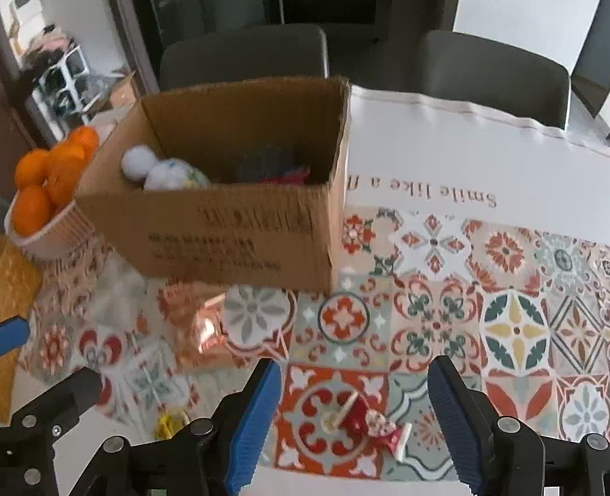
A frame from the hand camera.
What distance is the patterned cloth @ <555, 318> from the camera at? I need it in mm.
263 millimetres

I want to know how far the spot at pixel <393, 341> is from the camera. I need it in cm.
27.7 centimetres

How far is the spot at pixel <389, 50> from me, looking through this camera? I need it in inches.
52.8 inches

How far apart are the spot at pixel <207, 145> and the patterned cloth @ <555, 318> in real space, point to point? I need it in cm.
44.0 centimetres

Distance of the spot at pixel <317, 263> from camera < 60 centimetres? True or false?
true

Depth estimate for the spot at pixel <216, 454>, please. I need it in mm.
67 millimetres

